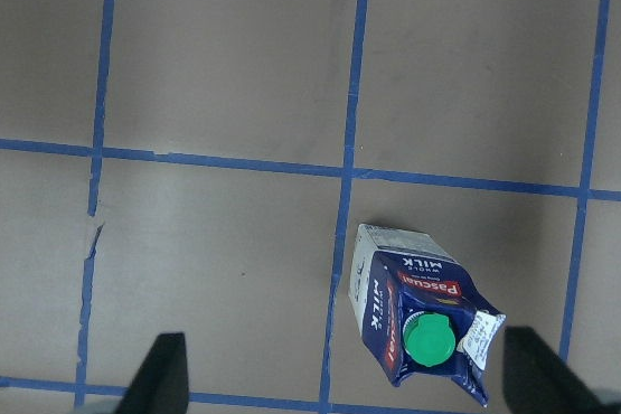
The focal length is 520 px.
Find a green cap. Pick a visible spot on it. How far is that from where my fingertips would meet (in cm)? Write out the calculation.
Where the fingertips would meet: pixel (342, 344), depth ≈ 16.0 cm
Green cap: pixel (429, 338), depth ≈ 32.5 cm
Ahead = object depth − fingertip depth = 32.5 − 16.0 = 16.5 cm
Right of the fingertips ≈ 6.5 cm
Down from the fingertips ≈ 5.9 cm
Distance = √(ahead² + right² + down²) = √(16.5² + 6.5² + 5.9²) = 18.7 cm
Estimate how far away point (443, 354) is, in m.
0.326
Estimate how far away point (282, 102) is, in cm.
50.7
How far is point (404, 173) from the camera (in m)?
0.515
